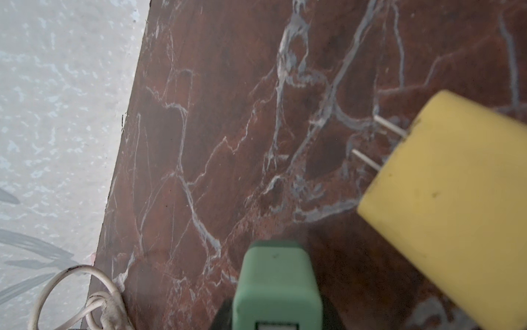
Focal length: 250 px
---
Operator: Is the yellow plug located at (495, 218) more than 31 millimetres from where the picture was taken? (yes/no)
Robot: Yes
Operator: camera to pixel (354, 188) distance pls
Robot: 104 millimetres
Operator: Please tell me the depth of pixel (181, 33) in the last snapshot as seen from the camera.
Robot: 217 millimetres
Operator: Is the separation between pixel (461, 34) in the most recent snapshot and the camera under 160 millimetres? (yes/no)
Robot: Yes
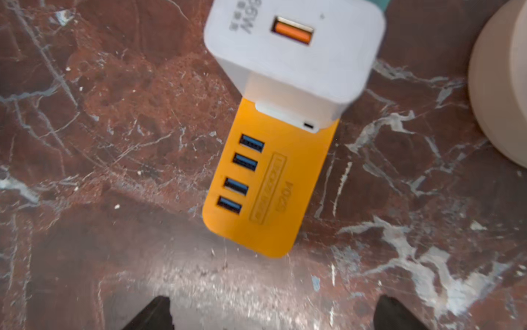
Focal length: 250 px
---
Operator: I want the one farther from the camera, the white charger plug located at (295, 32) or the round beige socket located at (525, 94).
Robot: The round beige socket
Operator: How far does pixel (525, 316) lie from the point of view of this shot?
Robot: 136 millimetres
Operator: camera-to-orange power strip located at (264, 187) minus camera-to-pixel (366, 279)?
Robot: -22 millimetres
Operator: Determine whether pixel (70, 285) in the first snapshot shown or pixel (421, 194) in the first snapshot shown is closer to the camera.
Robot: Pixel (421, 194) in the first snapshot shown
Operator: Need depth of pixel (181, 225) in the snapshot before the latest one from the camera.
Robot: 206 millimetres
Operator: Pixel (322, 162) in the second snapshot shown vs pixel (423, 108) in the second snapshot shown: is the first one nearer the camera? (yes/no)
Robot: Yes
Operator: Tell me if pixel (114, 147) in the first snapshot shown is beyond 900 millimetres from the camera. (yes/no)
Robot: No
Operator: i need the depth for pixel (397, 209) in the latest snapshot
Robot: 145 millimetres
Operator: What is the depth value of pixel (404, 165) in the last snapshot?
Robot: 145 millimetres
